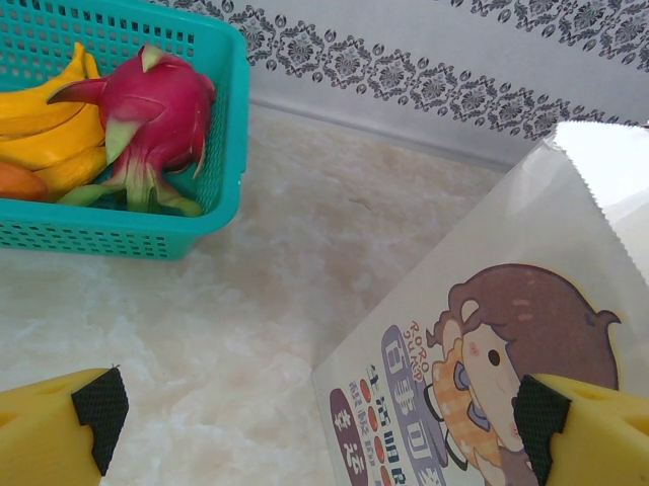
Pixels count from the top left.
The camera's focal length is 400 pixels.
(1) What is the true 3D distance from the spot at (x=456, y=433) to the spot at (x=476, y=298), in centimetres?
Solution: 5.8 centimetres.
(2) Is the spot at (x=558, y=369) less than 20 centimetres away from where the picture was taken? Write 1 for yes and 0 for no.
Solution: 1
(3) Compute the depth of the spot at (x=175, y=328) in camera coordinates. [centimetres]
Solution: 33.0 centimetres.
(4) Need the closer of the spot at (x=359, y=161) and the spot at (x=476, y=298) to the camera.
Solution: The spot at (x=476, y=298).
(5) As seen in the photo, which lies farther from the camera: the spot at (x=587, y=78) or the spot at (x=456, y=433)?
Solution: The spot at (x=587, y=78).
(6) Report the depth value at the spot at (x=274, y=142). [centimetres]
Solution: 48.1 centimetres.
